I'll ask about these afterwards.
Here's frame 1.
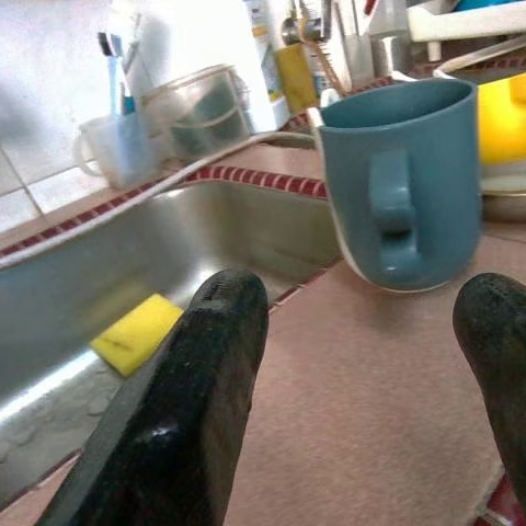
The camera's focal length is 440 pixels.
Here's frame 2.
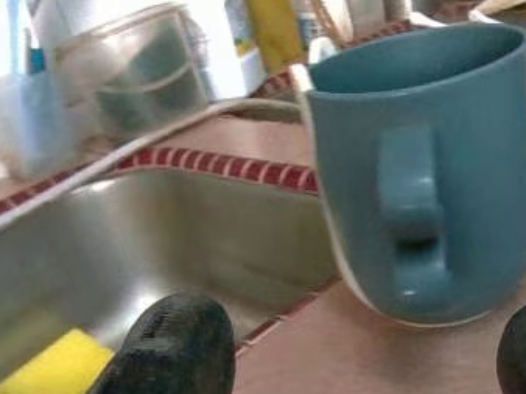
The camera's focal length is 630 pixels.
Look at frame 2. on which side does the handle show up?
Right

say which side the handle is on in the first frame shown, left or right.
Right

